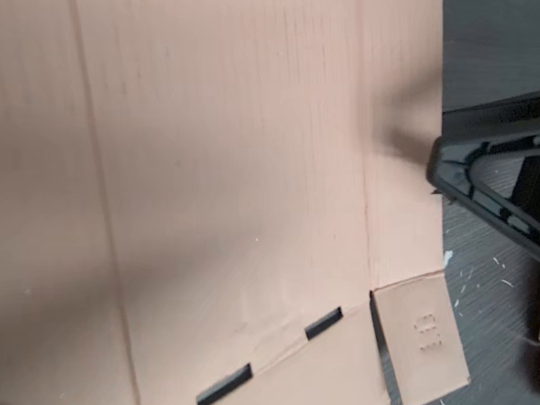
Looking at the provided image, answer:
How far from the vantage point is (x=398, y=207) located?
0.191 metres

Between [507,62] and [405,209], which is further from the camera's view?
[507,62]

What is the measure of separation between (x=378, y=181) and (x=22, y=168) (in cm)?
12.7

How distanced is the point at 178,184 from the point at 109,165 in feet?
0.064

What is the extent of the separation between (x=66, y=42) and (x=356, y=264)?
0.123 metres

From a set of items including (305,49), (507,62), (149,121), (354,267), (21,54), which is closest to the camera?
(21,54)

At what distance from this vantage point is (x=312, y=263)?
0.157 metres

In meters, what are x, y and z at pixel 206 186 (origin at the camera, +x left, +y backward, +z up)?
(0.017, -0.124, 0.004)

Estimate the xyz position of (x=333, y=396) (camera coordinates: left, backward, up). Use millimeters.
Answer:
(-23, -173, -67)

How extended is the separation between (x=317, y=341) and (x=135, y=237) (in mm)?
82

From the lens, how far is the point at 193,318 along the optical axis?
0.126 meters

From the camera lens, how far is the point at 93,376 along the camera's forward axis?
106mm

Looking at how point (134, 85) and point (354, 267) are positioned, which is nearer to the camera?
point (134, 85)

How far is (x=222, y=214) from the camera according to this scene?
0.129 meters

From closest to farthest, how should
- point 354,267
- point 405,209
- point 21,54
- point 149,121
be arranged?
point 21,54 → point 149,121 → point 354,267 → point 405,209

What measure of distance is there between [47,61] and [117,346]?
0.207ft

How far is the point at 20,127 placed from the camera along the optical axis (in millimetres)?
91

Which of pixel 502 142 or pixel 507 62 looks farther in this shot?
pixel 507 62

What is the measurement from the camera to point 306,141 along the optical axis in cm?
14.9

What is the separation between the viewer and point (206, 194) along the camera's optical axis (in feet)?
0.409

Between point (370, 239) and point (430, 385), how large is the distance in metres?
0.071

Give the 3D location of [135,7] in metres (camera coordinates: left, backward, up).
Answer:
(0.031, -0.104, 0.043)

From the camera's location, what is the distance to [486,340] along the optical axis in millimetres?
278
